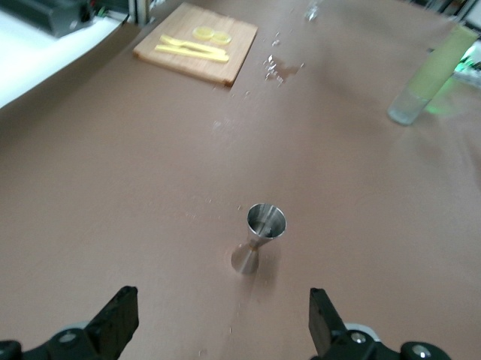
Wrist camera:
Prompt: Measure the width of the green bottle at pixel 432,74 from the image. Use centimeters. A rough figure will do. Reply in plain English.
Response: 6 centimeters wide.

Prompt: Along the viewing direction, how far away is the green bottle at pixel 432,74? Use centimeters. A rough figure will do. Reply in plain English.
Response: Maybe 65 centimeters.

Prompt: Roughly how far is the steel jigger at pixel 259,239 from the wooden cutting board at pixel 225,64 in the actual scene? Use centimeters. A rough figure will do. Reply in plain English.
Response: Around 52 centimeters.

